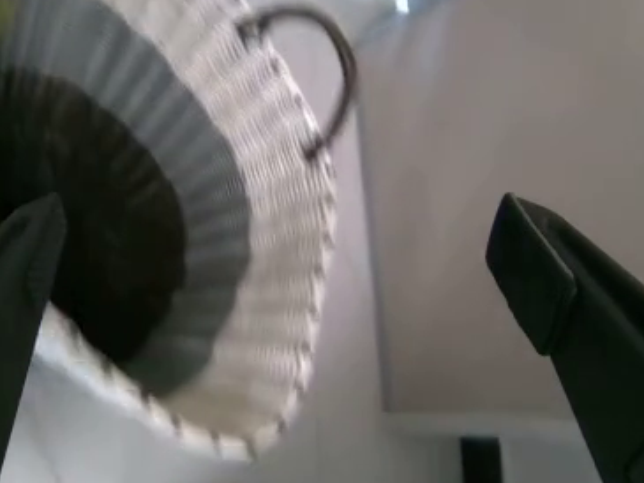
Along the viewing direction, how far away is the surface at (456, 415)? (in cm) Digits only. 102.8
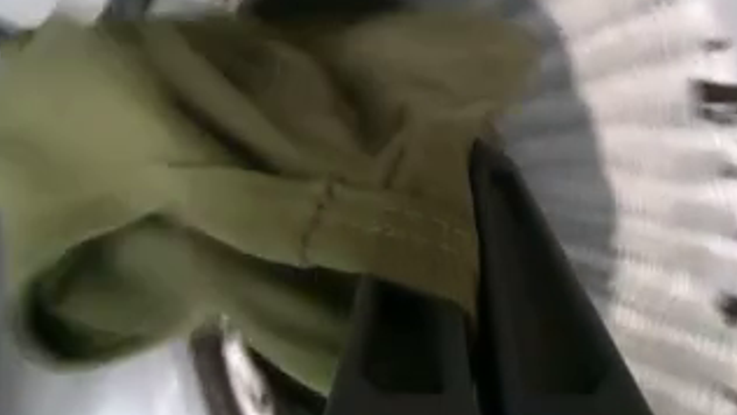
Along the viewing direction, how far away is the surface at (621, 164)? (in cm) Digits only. 55.0
